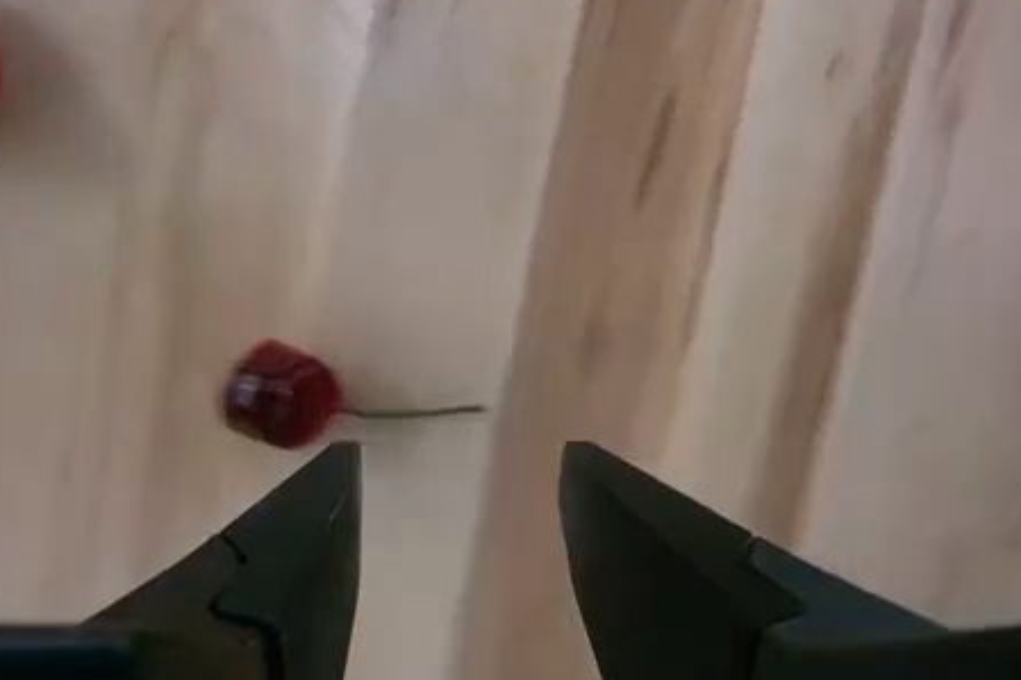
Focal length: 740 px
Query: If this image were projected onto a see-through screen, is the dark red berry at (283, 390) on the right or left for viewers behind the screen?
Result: right
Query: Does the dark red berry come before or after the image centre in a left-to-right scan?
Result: before
